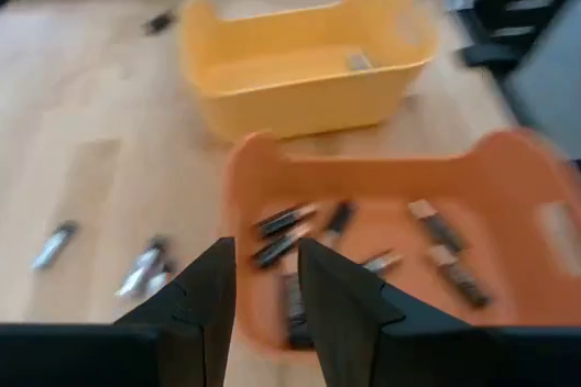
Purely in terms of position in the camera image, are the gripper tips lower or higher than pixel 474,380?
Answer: Higher.
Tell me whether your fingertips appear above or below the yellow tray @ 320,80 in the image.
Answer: Below.
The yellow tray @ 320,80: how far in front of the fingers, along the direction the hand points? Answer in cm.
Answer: About 18.4 centimetres.
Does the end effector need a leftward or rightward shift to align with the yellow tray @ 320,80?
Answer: Right.
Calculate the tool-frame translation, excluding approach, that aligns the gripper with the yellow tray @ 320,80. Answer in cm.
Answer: 5.0 centimetres right, 4.3 centimetres up.
